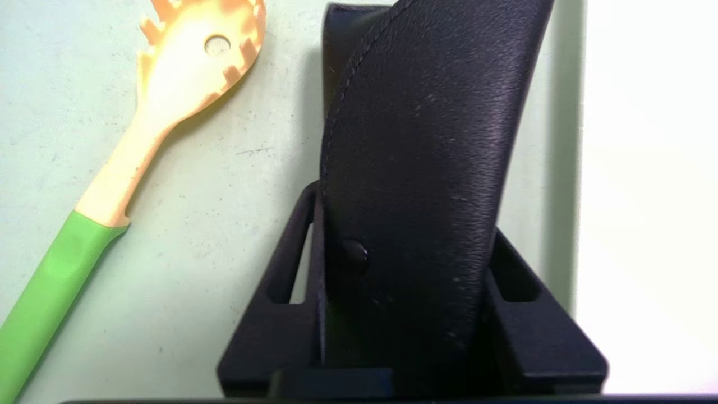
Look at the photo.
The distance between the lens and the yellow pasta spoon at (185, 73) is 0.137 m.
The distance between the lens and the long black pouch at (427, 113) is 0.081 m.
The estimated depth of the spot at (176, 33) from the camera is 0.138 m.
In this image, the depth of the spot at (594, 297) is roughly 0.147 m.
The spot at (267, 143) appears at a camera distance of 0.140 m.
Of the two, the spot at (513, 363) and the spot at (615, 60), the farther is the spot at (615, 60).
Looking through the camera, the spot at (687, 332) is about 0.148 m away.
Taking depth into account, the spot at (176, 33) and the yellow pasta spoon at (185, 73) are 0.017 m apart.
